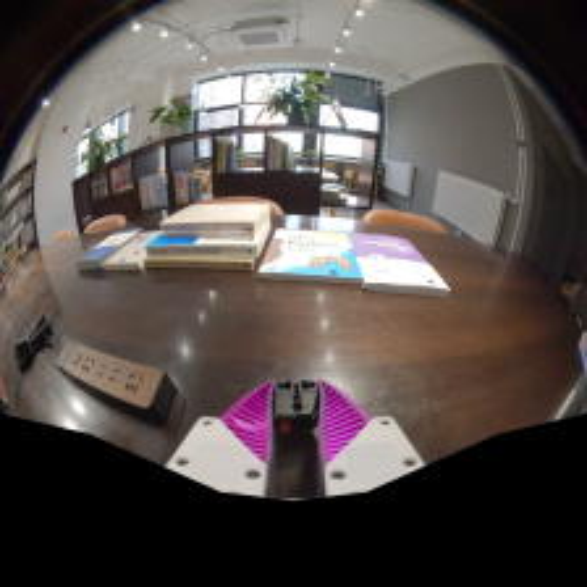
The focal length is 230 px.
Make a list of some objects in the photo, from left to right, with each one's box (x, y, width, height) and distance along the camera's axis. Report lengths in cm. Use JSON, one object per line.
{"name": "dark wooden bookshelf", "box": [73, 126, 307, 105], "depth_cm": 149.3}
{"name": "thick book", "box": [102, 231, 58, 39], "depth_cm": 48.7}
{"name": "thick book", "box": [144, 257, 110, 13], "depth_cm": 45.0}
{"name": "thick book", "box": [147, 220, 123, 39], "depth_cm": 44.3}
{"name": "thick book", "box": [160, 204, 110, 29], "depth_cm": 46.7}
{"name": "thick book", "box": [257, 228, 105, 55], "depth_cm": 48.9}
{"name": "thick book", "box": [349, 233, 102, 63], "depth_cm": 47.9}
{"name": "brown chair", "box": [364, 210, 84, 23], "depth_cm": 84.2}
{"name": "white radiator", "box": [385, 160, 29, 37], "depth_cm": 424.4}
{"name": "white radiator", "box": [432, 170, 74, 76], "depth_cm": 201.1}

